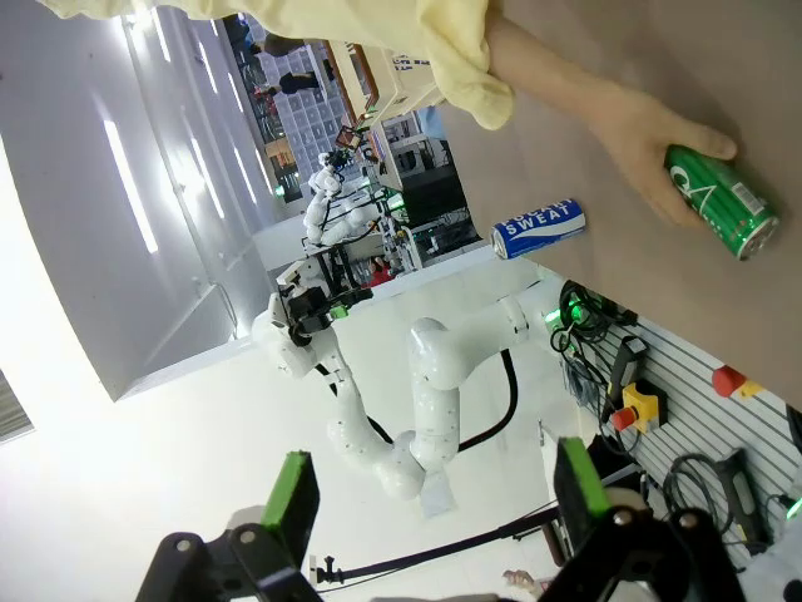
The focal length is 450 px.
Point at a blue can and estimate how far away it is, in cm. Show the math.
Pixel: (538, 230)
Opposite edges: (532, 212), (544, 246)
Apparent size = √((544 − 532)² + (246 − 212)²) = 36 px
Physical size ≈ 5.1 cm
Depth = focal length × physical size / apparent size = 450 × 5.1 / 36 = 63.8 cm
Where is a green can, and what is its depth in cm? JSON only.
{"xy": [721, 201], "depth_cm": 28.8}
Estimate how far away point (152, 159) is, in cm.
327.0
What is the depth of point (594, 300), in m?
0.874
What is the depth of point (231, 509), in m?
2.189
